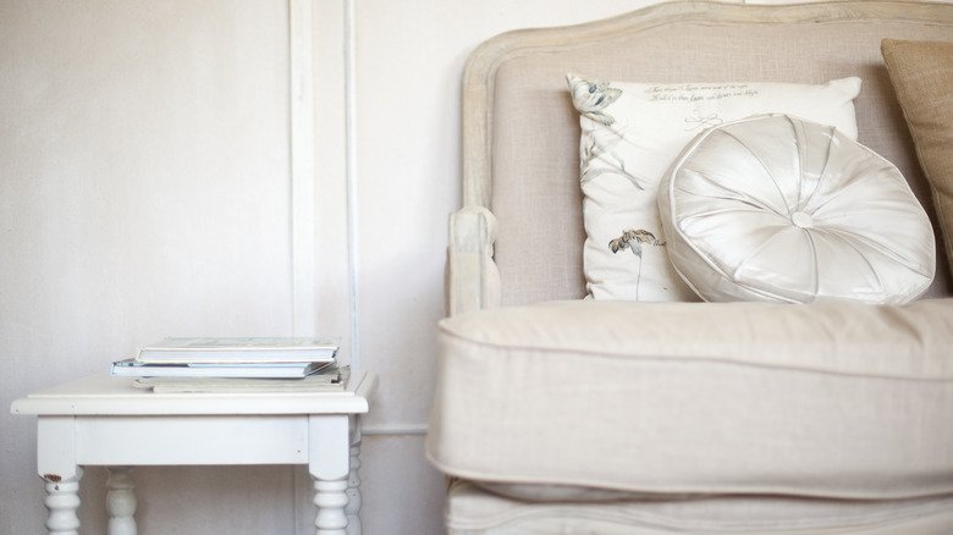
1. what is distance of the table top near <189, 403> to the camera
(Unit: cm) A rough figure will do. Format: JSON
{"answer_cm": 160}
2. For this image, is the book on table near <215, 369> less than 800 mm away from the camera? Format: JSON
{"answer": false}
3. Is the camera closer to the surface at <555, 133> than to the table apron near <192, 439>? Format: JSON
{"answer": false}
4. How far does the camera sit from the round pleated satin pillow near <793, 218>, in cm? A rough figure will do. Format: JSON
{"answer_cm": 167}
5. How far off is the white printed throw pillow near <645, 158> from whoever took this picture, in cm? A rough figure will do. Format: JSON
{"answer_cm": 185}
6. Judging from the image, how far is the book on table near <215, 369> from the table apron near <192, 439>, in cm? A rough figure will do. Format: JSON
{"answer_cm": 10}
